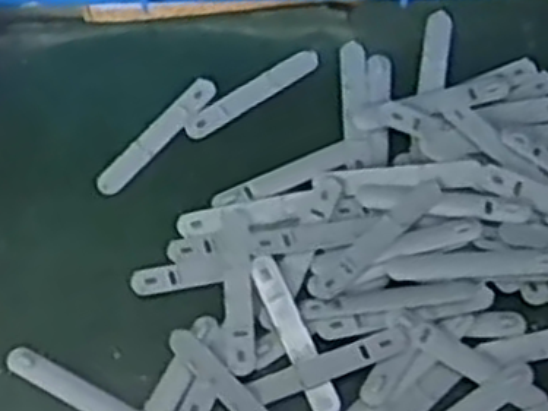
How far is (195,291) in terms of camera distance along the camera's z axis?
1.946 ft

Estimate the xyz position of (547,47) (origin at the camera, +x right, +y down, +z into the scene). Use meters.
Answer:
(0.170, -0.098, 0.677)

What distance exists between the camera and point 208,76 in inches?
26.01

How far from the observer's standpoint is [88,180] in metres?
0.626

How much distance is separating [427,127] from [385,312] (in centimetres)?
12.1

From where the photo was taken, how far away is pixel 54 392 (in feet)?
1.846

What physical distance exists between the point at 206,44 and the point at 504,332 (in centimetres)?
25.4

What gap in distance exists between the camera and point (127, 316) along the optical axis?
1.919ft

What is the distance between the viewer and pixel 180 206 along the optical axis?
2.034ft

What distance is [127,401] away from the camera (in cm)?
56.4

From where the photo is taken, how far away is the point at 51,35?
0.663 m

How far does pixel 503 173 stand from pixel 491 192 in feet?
0.045

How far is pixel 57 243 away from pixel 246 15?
0.631ft

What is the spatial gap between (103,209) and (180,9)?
144 millimetres

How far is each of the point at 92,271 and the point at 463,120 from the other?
9.25 inches

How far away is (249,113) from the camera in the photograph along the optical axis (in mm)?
650

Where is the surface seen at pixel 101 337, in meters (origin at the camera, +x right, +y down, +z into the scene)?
(-0.097, 0.074, 0.580)

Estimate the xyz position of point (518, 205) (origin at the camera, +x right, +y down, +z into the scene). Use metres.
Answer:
(0.139, 0.000, 0.615)
